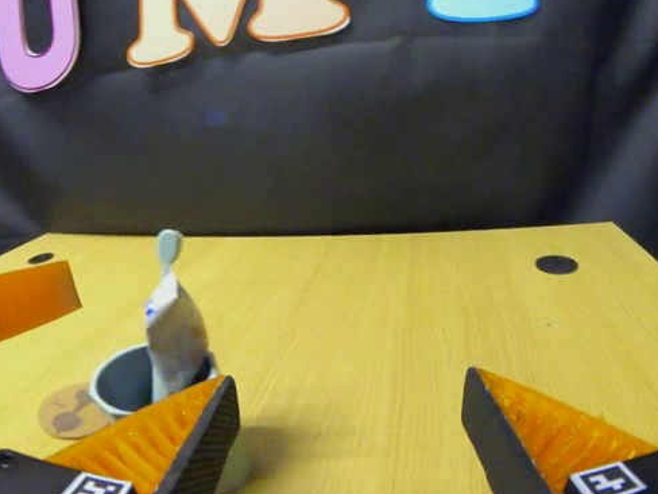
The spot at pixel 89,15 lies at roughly 25 inches from the camera.
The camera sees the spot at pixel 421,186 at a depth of 26 inches.
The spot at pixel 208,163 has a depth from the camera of 28 inches.
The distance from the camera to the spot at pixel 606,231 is 23 inches.
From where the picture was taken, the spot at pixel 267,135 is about 27 inches away.
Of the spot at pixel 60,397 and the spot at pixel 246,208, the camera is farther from the spot at pixel 246,208.
